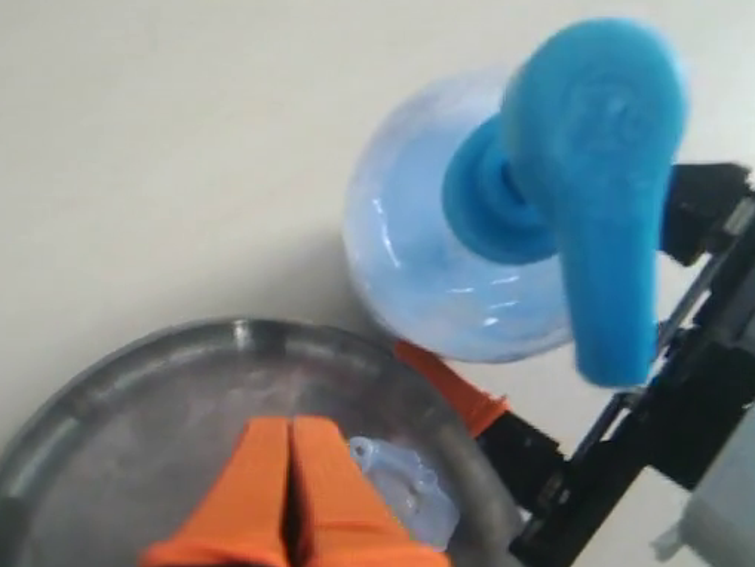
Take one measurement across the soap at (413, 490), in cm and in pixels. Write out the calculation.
True span ≈ 5.7 cm
Edges: (374, 440), (450, 538)
Span in the image = √((450 − 374)² + (538 − 440)²) = 124 px
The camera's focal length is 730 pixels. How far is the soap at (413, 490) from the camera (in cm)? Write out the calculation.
Distance = focal length × true span / span in the image = 730 × 5.7 / 124 = 33.6 cm
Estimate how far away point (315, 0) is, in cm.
45.3
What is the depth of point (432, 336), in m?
0.20
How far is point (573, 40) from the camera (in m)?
0.11
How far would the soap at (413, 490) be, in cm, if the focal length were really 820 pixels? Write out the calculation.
Distance = focal length × true span / span in the image = 820 × 5.7 / 124 = 37.7 cm
